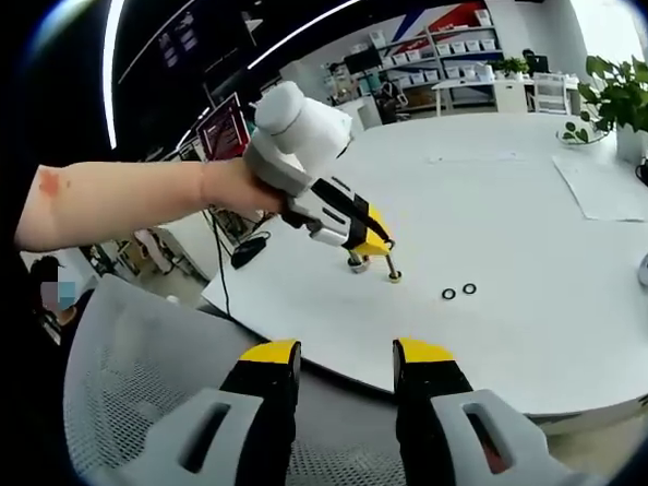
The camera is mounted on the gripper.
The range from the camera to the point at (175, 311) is 32.0 cm.
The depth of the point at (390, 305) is 30.2 cm.
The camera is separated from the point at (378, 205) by 51.4 cm.
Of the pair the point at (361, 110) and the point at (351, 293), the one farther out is the point at (361, 110).
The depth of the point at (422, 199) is 45.8 cm.
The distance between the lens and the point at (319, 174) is 17.5 cm.
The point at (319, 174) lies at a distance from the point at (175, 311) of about 33.6 cm.
